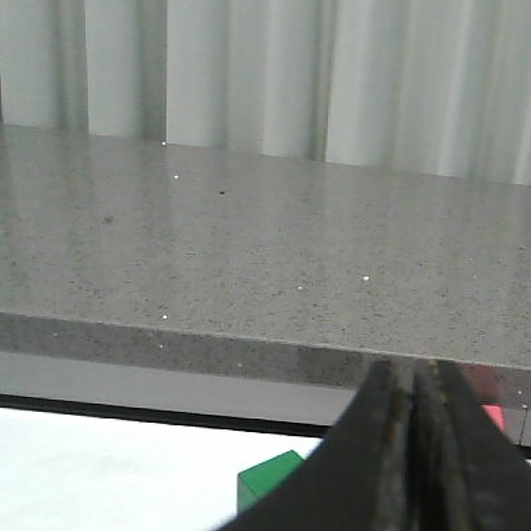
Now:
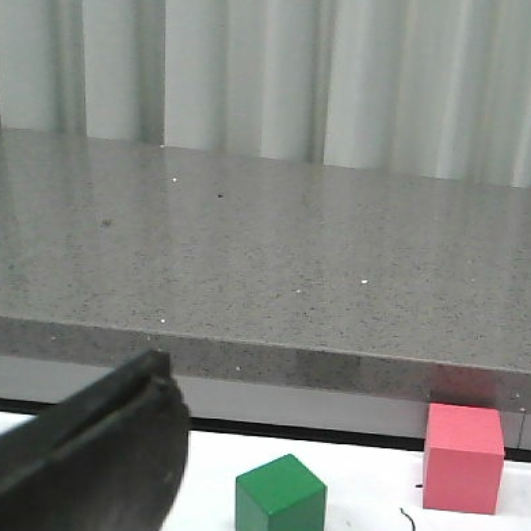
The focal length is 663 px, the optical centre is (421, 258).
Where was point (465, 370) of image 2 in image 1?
[467, 367]
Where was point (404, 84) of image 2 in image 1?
[406, 82]
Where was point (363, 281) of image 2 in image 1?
[365, 277]
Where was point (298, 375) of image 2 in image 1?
[300, 372]
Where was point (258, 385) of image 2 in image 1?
[259, 381]
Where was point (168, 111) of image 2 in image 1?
[170, 109]
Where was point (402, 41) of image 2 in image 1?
[404, 39]
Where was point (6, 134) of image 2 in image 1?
[8, 132]
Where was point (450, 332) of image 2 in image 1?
[452, 329]
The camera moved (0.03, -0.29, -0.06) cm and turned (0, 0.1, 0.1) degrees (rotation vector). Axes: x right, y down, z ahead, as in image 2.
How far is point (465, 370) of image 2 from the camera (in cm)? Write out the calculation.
Same point in image 1: (467, 367)
Lens distortion: small
With the camera's turn undone = (467, 367) rotated by (0, -0.1, -0.1) degrees = (466, 367)
Disparity in y = 367 - 370 = -3 px, too small to triangulate
Estimated depth: about 56.9 cm
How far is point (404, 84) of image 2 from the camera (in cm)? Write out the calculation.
Same point in image 1: (406, 82)
Lens distortion: small
With the camera's turn undone = (406, 82) rotated by (0, -0.1, -0.1) degrees = (405, 82)
Disparity in y = 82 - 84 = -2 px, too small to triangulate
Estimated depth: about 113.4 cm
